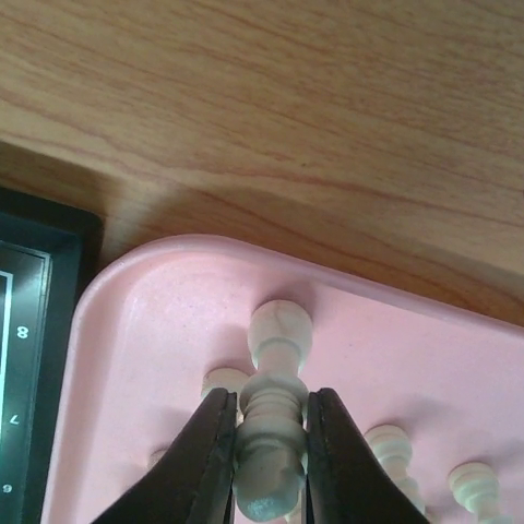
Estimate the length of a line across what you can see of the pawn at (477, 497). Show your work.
True size ≈ 1.4 cm
Opposite edges: (459, 504), (499, 489)
Size in the image = √((499 − 459)² + (504 − 489)²) = 43 px
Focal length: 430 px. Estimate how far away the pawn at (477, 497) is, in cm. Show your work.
Distance from the camera = focal length × true size ÷ size in the image = 430 × 1.4 ÷ 43 = 14.0 cm
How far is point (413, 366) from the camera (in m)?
0.130
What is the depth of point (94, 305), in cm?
10.8
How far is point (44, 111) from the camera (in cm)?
10.0
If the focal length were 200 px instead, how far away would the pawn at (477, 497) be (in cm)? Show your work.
Distance from the camera = focal length × true size ÷ size in the image = 200 × 1.4 ÷ 43 = 6.5 cm
